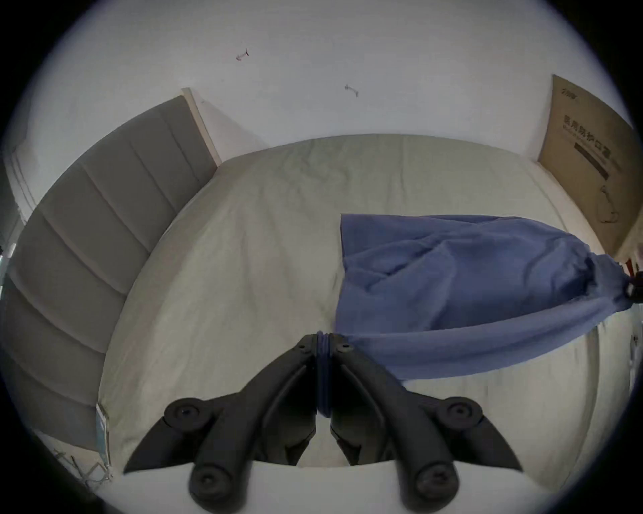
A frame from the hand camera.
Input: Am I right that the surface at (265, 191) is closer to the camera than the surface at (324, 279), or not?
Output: no
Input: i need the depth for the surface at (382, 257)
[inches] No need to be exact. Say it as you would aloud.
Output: ten inches
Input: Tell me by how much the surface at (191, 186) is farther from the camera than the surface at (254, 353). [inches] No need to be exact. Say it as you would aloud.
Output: thirteen inches
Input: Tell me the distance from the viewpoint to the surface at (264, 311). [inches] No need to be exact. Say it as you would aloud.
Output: nine inches
